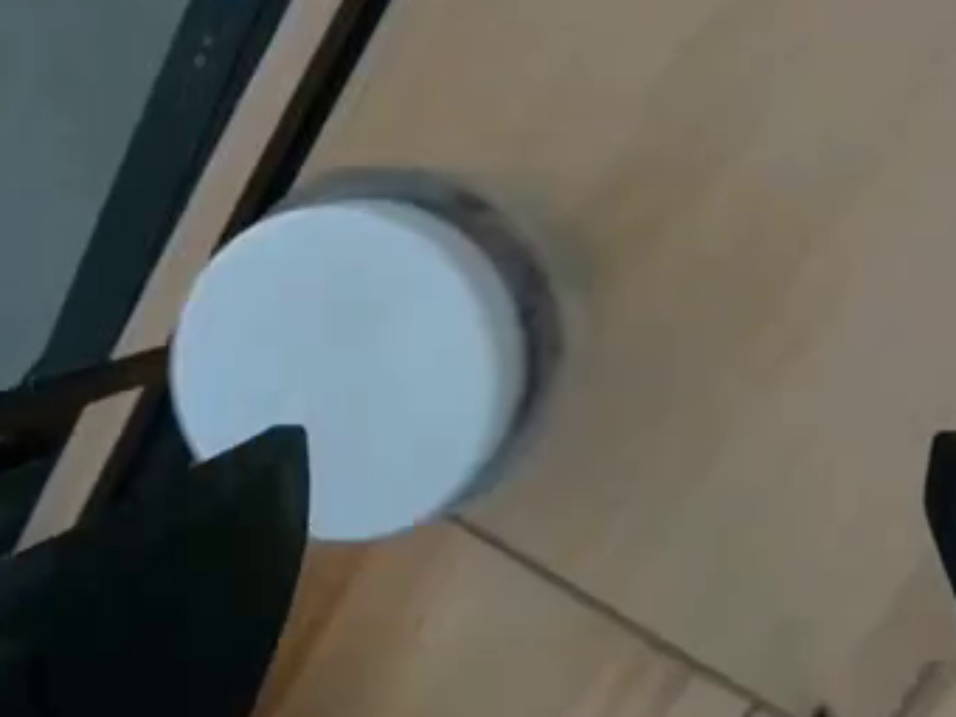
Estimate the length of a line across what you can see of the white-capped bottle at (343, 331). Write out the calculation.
Actual size ≈ 5.0 cm
Edges: (221, 250), (513, 444)
Size in pixels = √((513 - 221)² + (444 - 250)²) = 351 px
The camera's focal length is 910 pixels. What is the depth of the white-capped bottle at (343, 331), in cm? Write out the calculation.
Depth = focal length × actual size / size in pixels = 910 × 5.0 / 351 = 13.0 cm
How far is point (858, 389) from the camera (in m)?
0.233
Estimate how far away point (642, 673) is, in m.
0.295
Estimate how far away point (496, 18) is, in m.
0.230
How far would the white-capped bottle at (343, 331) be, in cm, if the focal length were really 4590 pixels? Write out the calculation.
Depth = focal length × actual size / size in pixels = 4590 × 5.0 / 351 = 65.4 cm
